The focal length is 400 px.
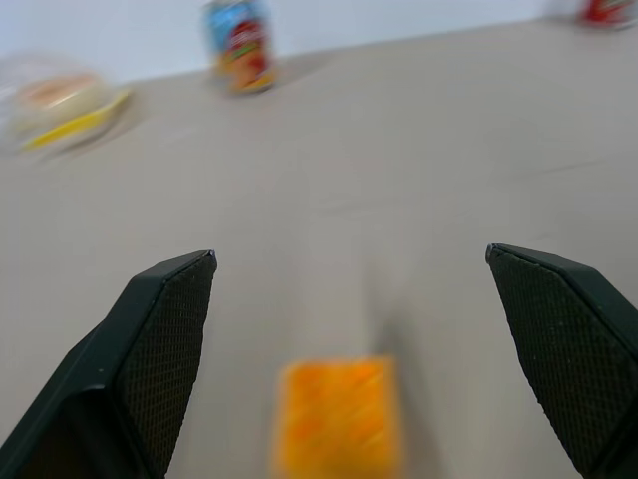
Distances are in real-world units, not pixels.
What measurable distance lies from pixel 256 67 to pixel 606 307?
0.432m

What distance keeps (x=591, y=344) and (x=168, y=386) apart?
2.86 inches

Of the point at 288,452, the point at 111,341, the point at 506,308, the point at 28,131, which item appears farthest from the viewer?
the point at 28,131

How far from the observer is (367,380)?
0.536ft

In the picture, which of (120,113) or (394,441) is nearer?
(394,441)

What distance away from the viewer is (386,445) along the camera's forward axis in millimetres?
143

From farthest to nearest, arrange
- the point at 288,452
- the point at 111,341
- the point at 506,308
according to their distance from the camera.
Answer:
1. the point at 288,452
2. the point at 506,308
3. the point at 111,341

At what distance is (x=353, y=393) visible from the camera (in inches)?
6.21

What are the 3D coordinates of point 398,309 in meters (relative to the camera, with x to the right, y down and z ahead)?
(0.041, 0.035, 0.202)

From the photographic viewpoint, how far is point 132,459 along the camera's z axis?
0.061 m

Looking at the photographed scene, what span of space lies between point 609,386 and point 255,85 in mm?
444

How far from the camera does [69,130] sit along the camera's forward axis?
0.409 meters

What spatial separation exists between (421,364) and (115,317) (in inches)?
5.35

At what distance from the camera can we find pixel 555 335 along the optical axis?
0.073 m

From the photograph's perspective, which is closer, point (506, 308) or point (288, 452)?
point (506, 308)

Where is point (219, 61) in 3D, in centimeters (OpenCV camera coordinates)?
(-10.9, -19.7, 42.8)

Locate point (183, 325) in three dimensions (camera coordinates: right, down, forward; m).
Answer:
(-0.027, 0.017, 0.077)

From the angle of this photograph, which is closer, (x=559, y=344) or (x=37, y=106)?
(x=559, y=344)

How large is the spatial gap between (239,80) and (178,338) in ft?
1.364

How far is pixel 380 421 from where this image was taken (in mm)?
149

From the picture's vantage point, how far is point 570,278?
7.2 centimetres

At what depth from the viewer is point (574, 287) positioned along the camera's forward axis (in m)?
0.071
